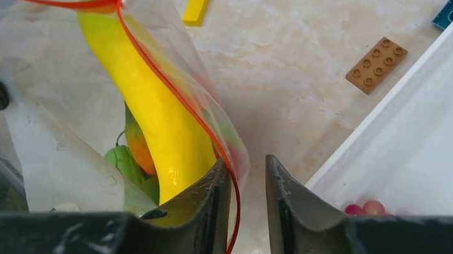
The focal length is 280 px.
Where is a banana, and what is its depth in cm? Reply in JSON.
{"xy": [151, 114], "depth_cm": 14.2}
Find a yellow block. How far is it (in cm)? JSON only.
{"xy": [196, 6], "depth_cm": 37.6}
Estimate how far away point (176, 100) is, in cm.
14.1
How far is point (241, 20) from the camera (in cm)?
36.7
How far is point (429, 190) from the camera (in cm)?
25.6
